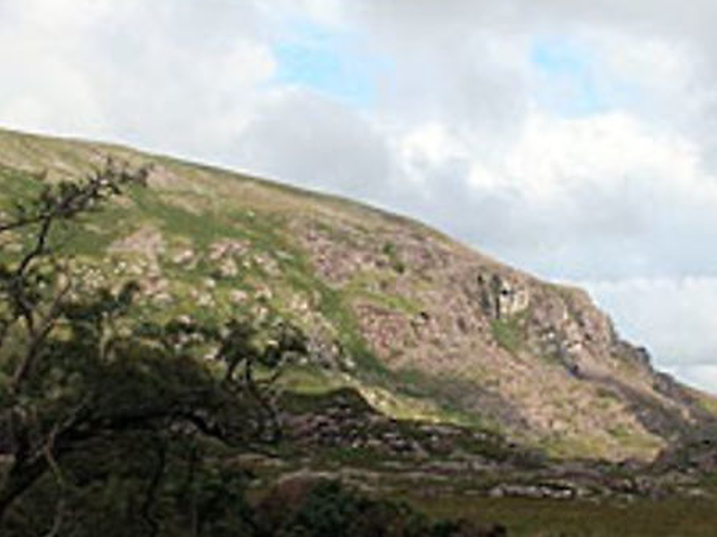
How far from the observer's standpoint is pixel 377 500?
40.4m

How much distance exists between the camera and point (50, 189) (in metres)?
13.8

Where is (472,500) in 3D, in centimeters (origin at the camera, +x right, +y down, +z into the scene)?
(548, 1119, 5822)

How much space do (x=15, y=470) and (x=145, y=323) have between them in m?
10.8

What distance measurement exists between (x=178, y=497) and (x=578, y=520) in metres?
21.4

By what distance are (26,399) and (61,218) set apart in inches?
103

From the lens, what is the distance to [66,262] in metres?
14.8

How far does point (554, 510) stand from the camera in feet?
175

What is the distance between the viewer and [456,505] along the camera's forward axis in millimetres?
54890

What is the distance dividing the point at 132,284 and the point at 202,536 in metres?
14.1

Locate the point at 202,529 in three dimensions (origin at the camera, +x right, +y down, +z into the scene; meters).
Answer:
(-4.05, 6.83, 31.94)

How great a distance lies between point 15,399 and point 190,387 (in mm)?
6161

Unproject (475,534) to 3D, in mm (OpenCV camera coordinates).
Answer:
(3546, 8071, 36631)

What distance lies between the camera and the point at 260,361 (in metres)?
16.7

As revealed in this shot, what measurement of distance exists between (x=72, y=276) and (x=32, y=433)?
76.9 inches

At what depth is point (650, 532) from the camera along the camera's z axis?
42.0m

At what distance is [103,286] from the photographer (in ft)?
59.7

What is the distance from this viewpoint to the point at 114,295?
18494mm
